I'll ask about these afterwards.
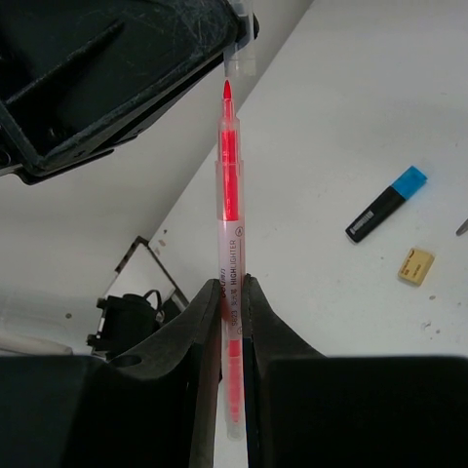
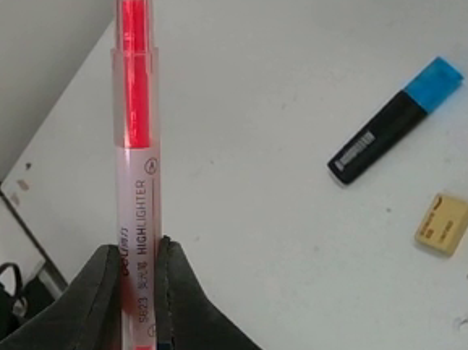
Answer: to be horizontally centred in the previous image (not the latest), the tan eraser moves left.
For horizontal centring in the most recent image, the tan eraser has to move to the left.
